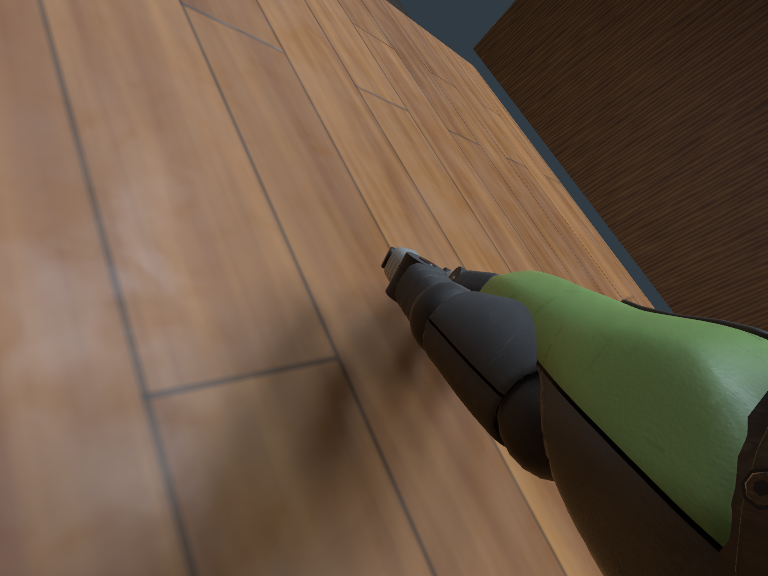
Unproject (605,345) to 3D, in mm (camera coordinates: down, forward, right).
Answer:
(10, 72, 37)

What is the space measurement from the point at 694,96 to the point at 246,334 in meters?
7.645

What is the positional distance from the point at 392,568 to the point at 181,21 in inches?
12.20

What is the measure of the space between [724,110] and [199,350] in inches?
298.04

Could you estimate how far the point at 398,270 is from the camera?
0.515ft

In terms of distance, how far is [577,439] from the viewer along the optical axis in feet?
0.217

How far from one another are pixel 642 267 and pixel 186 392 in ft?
24.075

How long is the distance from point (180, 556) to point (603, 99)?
26.072 feet

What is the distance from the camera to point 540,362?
0.280 feet

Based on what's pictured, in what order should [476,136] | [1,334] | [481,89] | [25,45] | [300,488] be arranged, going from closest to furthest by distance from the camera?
[1,334]
[300,488]
[25,45]
[476,136]
[481,89]

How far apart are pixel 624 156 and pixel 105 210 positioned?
7581mm

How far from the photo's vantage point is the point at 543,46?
722.0 cm

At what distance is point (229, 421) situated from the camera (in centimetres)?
14.4

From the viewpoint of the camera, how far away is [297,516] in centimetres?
14.1

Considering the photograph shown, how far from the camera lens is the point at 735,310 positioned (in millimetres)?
5707

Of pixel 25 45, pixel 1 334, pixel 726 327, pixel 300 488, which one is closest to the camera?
pixel 726 327

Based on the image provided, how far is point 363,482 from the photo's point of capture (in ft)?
0.539

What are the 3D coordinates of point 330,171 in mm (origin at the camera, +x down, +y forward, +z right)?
(-75, 280, -34)

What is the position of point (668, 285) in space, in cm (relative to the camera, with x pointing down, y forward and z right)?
(-3.5, 617.7, 403.5)

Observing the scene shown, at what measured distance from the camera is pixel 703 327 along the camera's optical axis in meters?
0.068

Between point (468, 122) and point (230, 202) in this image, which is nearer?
point (230, 202)

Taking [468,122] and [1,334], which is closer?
[1,334]

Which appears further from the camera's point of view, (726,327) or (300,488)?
(300,488)
